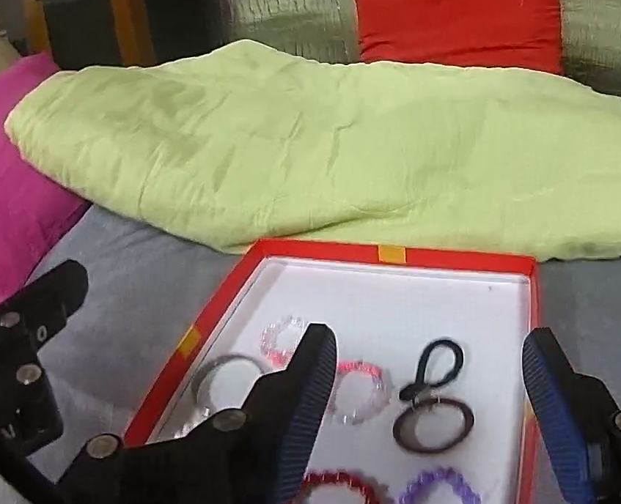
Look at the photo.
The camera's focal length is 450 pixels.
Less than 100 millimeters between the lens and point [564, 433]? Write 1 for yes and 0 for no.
1
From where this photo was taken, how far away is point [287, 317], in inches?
Its depth is about 15.2 inches.
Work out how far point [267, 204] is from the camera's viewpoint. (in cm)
It's 44.4 centimeters away.
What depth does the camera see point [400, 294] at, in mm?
376 millimeters.
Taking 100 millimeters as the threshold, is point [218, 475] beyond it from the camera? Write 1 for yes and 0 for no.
0
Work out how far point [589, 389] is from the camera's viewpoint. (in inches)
3.1 inches from the camera.
